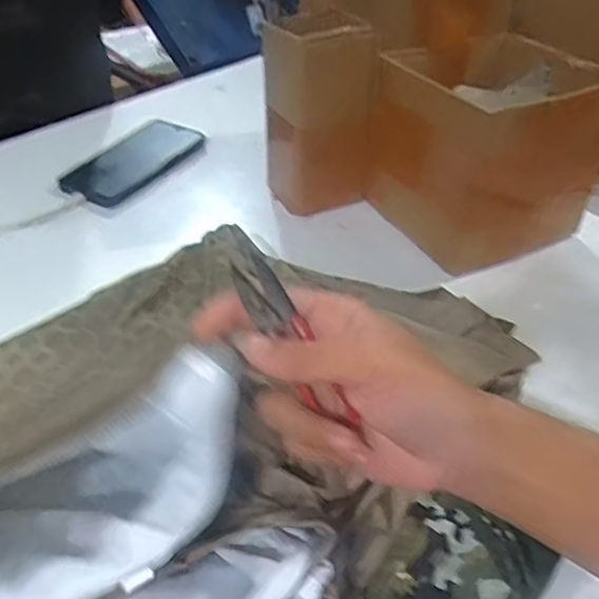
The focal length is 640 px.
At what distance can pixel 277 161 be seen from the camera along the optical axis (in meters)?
0.644

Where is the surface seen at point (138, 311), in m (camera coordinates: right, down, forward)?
(-0.121, 0.009, 0.481)

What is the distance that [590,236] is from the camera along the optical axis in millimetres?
633

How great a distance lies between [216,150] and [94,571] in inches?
22.53

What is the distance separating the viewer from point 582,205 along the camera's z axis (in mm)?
645

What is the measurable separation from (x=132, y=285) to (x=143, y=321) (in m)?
0.052

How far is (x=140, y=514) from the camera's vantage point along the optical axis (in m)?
0.292

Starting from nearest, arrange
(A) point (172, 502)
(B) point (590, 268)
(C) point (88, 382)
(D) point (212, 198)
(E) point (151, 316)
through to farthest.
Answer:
(A) point (172, 502) → (C) point (88, 382) → (E) point (151, 316) → (B) point (590, 268) → (D) point (212, 198)

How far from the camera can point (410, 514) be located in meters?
0.383

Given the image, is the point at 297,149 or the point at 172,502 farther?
the point at 297,149

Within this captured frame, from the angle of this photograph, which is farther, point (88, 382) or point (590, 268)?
point (590, 268)

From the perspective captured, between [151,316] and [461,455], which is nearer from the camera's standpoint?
[461,455]

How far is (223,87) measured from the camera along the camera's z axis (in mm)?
860

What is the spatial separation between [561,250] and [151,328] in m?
0.374

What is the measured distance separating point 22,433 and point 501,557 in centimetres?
29.6

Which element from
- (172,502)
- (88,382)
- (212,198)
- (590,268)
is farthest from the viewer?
(212,198)

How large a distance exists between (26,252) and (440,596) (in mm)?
465

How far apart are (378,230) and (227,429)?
38.7 centimetres

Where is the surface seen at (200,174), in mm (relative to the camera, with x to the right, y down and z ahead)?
(-114, -145, 743)

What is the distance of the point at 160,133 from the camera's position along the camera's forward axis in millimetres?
743

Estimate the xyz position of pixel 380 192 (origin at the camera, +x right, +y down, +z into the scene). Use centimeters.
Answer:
(8.0, -10.6, 63.7)

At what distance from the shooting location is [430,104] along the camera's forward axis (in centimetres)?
52.4

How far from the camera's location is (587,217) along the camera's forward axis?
0.648 m
